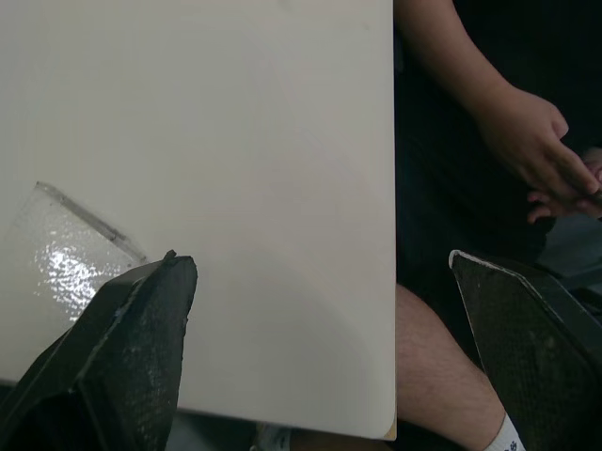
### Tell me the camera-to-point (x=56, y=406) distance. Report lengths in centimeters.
5.5

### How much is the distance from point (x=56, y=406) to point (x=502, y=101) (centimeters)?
51.1

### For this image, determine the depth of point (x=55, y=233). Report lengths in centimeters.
10.5

